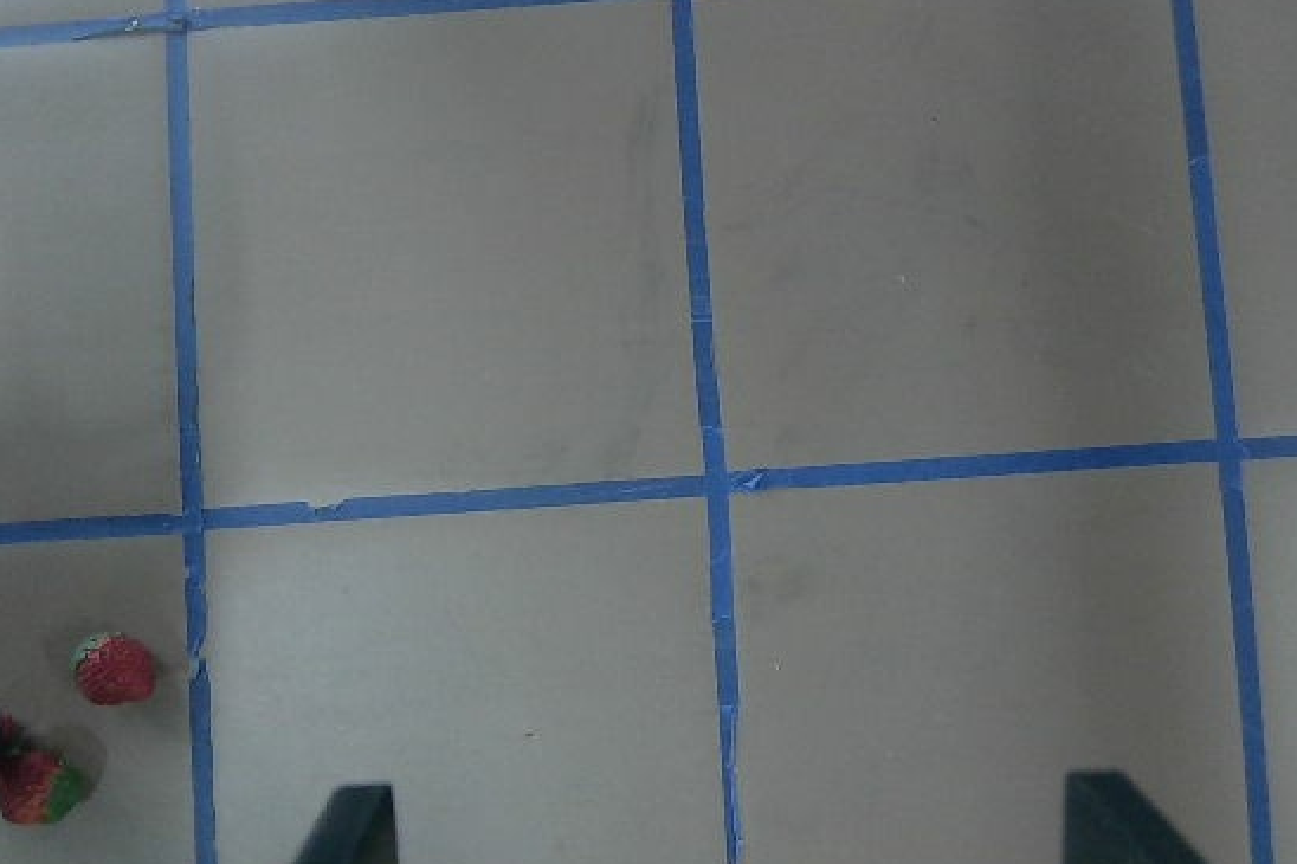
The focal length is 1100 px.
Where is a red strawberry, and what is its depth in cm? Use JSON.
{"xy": [112, 663], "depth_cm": 48.0}
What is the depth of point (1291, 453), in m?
0.505
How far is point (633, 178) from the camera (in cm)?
51.6
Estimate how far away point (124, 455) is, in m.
0.512
